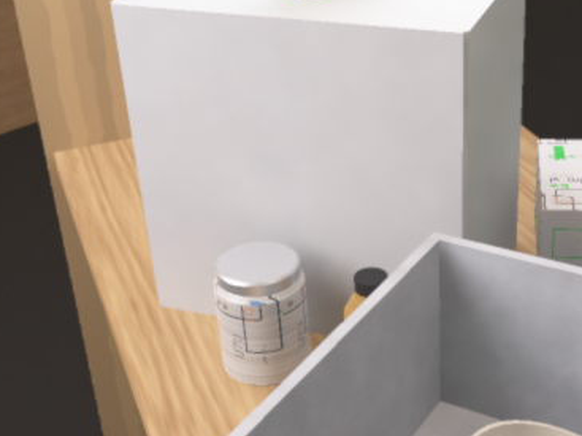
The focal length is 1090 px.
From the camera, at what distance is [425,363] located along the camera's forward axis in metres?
0.915

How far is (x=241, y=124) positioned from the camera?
0.993 m

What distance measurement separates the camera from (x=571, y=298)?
83.5 cm

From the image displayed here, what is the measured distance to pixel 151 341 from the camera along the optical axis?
1.086m

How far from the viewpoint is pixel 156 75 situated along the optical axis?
1.005 metres

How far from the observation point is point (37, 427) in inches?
88.85

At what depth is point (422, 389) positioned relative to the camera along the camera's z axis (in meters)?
0.921

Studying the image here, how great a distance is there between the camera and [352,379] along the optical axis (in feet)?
2.627

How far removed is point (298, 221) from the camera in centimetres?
101.9

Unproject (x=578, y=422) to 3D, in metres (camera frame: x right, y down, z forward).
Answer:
(0.239, 0.170, 0.886)
